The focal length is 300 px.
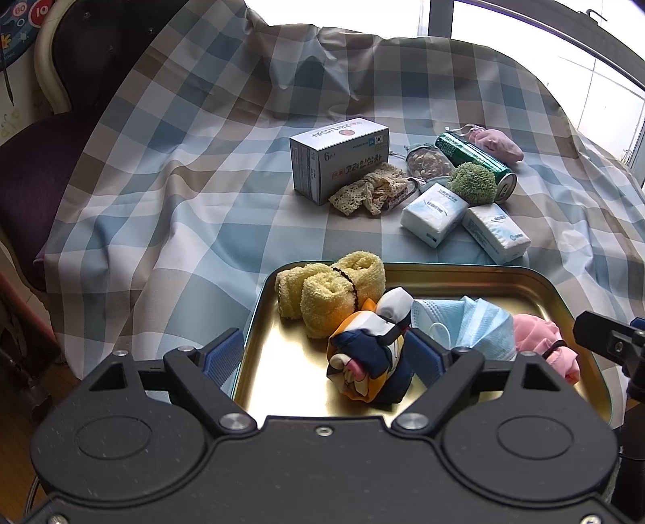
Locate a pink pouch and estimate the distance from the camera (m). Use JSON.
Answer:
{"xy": [496, 143], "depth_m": 0.435}

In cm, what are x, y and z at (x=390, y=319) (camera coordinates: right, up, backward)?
(4.9, -4.3, -22.1)

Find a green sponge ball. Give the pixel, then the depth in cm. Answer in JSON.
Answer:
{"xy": [471, 181], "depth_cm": 32.6}

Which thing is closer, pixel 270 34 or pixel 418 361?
pixel 418 361

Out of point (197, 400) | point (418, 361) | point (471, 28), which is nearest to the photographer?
point (197, 400)

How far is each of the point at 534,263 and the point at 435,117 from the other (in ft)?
1.37

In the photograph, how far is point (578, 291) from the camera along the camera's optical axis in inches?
10.06

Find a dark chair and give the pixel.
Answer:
[81, 81]

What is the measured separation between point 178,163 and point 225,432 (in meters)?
0.48

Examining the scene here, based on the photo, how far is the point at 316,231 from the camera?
34.0 cm

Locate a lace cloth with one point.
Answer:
[371, 189]

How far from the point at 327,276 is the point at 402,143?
0.38m

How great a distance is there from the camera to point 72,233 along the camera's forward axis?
13.97 inches

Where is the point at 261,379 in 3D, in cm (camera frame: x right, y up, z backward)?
(-5.3, -9.5, -22.9)

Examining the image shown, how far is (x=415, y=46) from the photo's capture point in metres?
0.54

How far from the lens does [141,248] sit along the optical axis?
1.064 feet

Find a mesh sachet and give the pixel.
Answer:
(427, 161)

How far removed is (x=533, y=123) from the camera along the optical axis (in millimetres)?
533

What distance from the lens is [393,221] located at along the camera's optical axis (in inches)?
13.85

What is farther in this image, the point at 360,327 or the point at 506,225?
the point at 506,225

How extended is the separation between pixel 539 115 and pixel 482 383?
30.03 inches

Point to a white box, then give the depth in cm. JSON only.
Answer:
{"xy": [338, 157], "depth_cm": 34.2}

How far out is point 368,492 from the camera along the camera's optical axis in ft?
0.13
